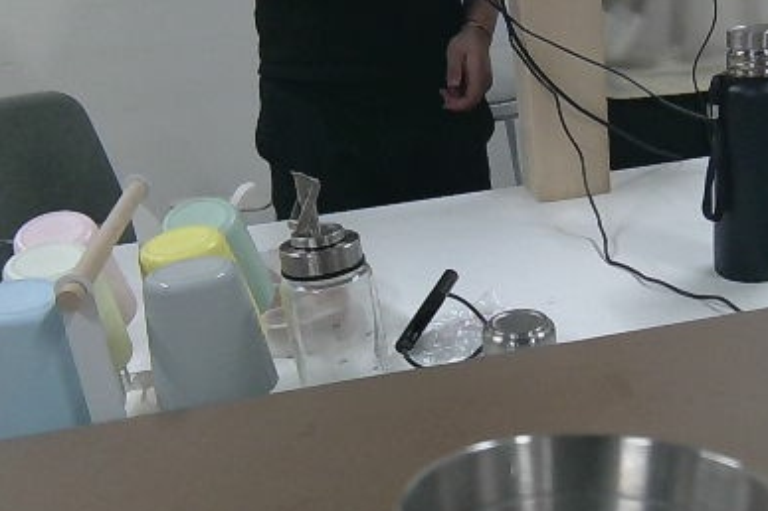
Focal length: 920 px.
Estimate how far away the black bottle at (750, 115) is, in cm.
81.5
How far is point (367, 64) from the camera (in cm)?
141.1
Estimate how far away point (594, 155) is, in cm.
112.1
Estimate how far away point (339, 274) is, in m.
0.559
